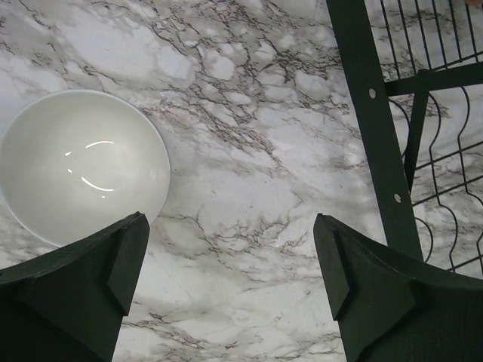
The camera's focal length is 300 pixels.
Compute the distance from the fingertips to the white bowl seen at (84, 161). Roughly is fine. -> roughly 18cm
